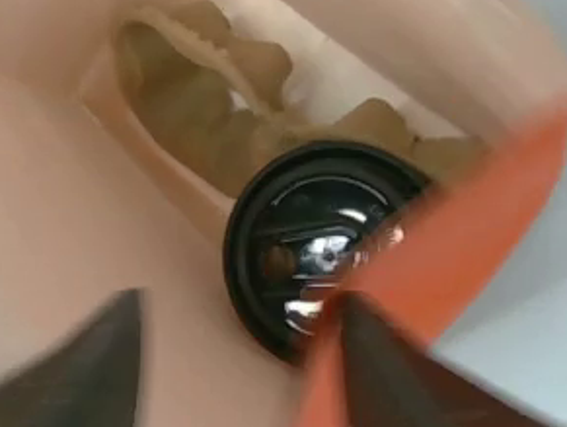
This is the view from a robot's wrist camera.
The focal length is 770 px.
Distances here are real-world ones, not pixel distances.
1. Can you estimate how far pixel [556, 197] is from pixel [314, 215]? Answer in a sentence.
I'd say 0.157m.
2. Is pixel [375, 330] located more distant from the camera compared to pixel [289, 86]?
no
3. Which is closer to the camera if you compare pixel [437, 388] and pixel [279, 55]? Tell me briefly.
Pixel [437, 388], by the look of it.
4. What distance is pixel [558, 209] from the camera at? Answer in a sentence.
Pixel [558, 209] sits about 0.393m away.
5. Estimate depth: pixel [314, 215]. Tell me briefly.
0.300m or so.
